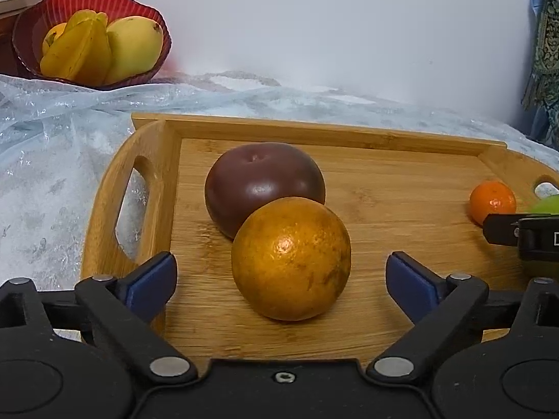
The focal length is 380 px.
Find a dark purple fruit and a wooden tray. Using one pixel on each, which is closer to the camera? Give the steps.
Dark purple fruit: at (253, 174), depth ≈ 19.3 cm
Wooden tray: at (398, 188), depth ≈ 29.0 cm
Compare the depths: 19.3 < 29.0
Closer: dark purple fruit
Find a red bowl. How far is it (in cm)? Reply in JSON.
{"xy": [56, 8], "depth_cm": 45.2}
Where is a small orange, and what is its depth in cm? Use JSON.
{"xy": [492, 195], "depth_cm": 24.8}
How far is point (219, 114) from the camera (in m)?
0.40
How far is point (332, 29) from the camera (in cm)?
62.9
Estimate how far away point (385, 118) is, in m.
0.48
